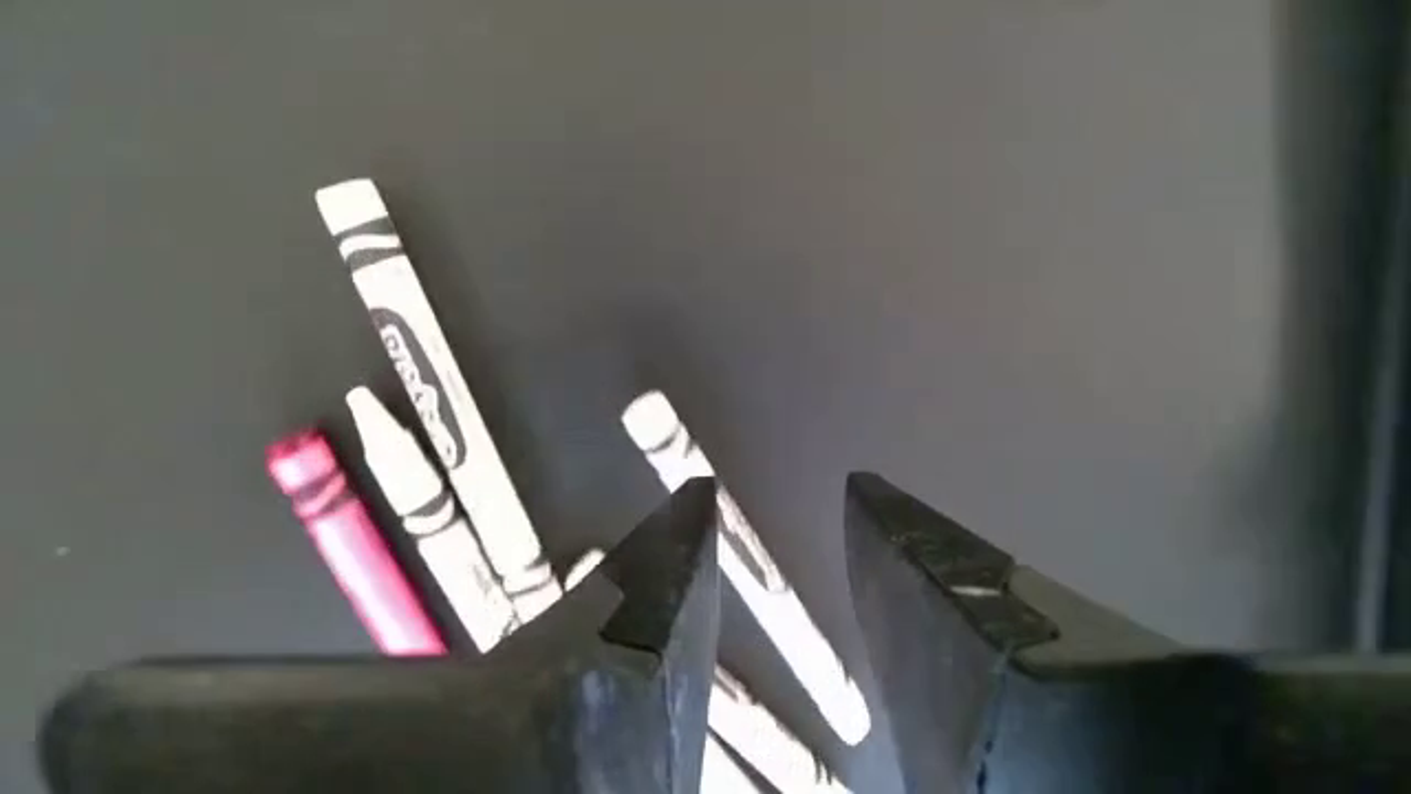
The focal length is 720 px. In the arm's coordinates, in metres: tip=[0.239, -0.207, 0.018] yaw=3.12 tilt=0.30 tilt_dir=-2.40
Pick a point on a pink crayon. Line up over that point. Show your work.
Pink crayon: at (300, 462)
Where the gripper would land: (728, 474)
Offset right in the image ≈ -0.072 m
Offset up in the image ≈ 0.007 m
Image right, in the arm's axes = (cos(yaw), sin(yaw)) = (cos(3.12), sin(3.12)) = (-1.000, 0.022)
Image up, in the arm's axes = (-sin(yaw), cos(yaw)) = (-0.022, -1.000)
Move = offset right * image right + offset up * image up = -0.072 * (-1.000, 0.022) + 0.007 * (-0.022, -1.000) = (0.072, -0.009) m
Target = tip + move = (0.239, -0.207) + (0.072, -0.009) = (0.311, -0.216) m
Distance to move = sqrt(0.072^2 + (-0.009)^2) = 0.073 m
Lined up before moving (within 0.02 m)? 0.073 >= 0.02, so no
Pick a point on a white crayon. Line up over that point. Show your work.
White crayon: at (349, 201)
Where the gripper would land: (728, 474)
Offset right in the image ≈ -0.062 m
Offset up in the image ≈ 0.049 m
Image right, in the arm's axes = (cos(yaw), sin(yaw)) = (cos(3.12), sin(3.12)) = (-1.000, 0.022)
Image up, in the arm's axes = (-sin(yaw), cos(yaw)) = (-0.022, -1.000)
Move = offset right * image right + offset up * image up = -0.062 * (-1.000, 0.022) + 0.049 * (-0.022, -1.000) = (0.061, -0.050) m
Target = tip + move = (0.239, -0.207) + (0.061, -0.050) = (0.300, -0.257) m
Distance to move = sqrt(0.061^2 + (-0.050)^2) = 0.079 m
Lined up before moving (within 0.02 m)? 0.079 >= 0.02, so no
